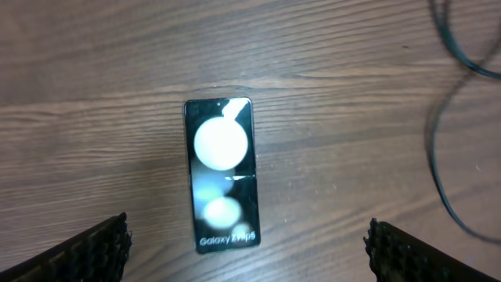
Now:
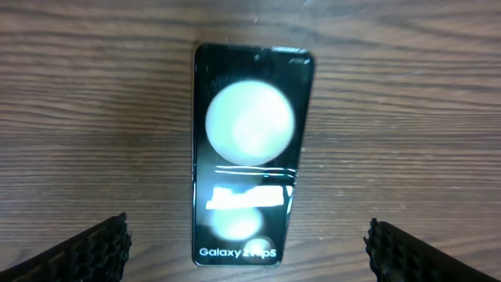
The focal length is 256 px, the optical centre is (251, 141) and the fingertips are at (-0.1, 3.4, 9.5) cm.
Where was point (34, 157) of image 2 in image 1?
[86, 186]
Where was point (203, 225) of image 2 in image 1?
[200, 219]
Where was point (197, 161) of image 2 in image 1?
[191, 172]
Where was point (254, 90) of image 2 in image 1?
[219, 122]
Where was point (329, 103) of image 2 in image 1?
[266, 124]
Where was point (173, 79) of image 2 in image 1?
[172, 123]
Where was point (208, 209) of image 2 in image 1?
[202, 206]
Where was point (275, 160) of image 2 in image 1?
[240, 165]
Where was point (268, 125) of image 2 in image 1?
[232, 142]
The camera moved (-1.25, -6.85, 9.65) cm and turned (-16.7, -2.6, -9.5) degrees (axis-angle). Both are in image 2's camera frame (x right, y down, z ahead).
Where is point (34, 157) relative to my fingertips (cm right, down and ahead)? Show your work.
Match in image 1: (86, 186)
Lens distortion: small
With the camera's turn undone = (86, 186) rotated by (16.7, 2.6, 9.5) degrees = (102, 85)
Disparity in y = 85 - 157 = -72 px
Pixels from centre = 85 - 141 = -56 px
Depth = (focal length * move down - pixels from centre * move ahead) / disparity = (256 * (-6.85) - (-56) * 9.65) / (-72) = (-1753.6 - (-540.4)) / (-72) = -1213.2 / (-72) = 16.9 cm
Right of the camera ≈ -14.5 cm
Down from the camera ≈ 1.1 cm
Offset = (right, down, depth) - fingertips = (-14.5, 1.1, 16.9) - (-0.1, 3.4, 9.5) = (-14.4, -2.3, 7.4) cm
Between the fingers? no
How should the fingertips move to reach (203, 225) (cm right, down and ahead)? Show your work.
Match in image 1: (200, 219)
Lens distortion: small
With the camera's turn undone = (200, 219) rotated by (16.7, 2.6, 9.5) degrees = (208, 134)
Disparity in y = 134 - 225 = -91 px
Pixels from centre = 134 - 141 = -7 px
Depth = (focal length * move down - pixels from centre * move ahead) / disparity = (256 * (-6.85) - (-7) * 9.65) / (-91) = (-1753.6 - (-67.55)) / (-91) = -1686.05 / (-91) = 18.5 cm
Right of the camera = (x - centre x) * depth / focal length = (203 - 251) * 18.5 / 256 = -3.5 cm
Down from the camera = (y - centre y) * depth / focal length = (225 - 141) * 18.5 / 256 = 6.1 cm
Offset = (right, down, depth) - fingertips = (-3.5, 6.1, 18.5) - (-0.1, 3.4, 9.5) = (-3.4, 2.7, 9.0) cm
Between the fingers? no
